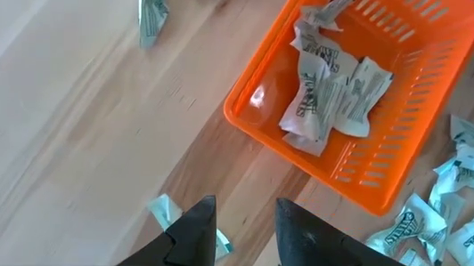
Input: For the sweetener packet at 418,221 to be kept by the crop, which half of the frame should be trimmed off, left or right?
Options: right | left
Output: left
Input: Suppose a grasp at the current spot misses the stray packet at 372,79. Seen from the camera, which side of the stray packet at 372,79 did the empty grasp land on, right or left?
Options: right | left
Output: left
